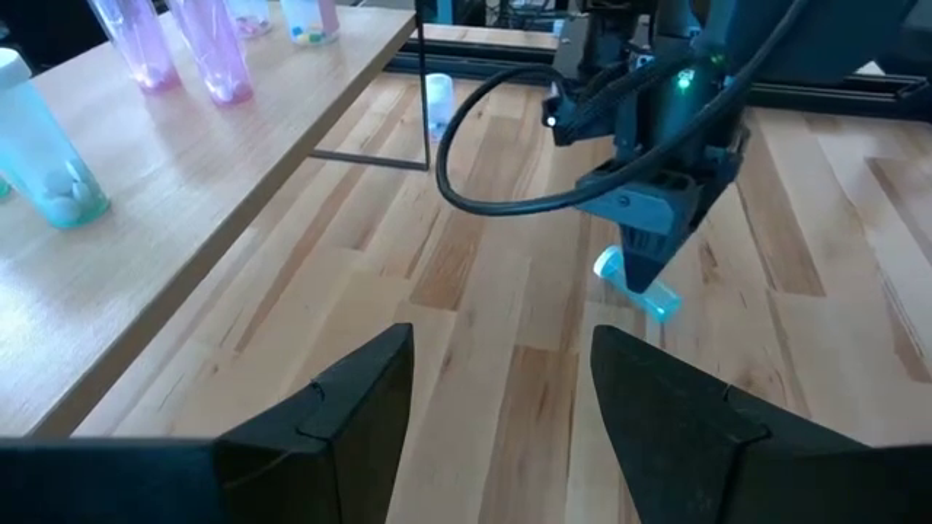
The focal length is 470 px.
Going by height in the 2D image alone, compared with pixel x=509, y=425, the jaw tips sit higher.
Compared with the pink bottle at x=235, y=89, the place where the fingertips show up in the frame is lower.
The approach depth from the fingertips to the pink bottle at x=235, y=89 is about 17.8 centimeters.
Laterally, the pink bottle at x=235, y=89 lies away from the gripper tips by 14.0 centimeters left.
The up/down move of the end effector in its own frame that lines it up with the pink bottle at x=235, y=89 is 5.9 centimeters up.
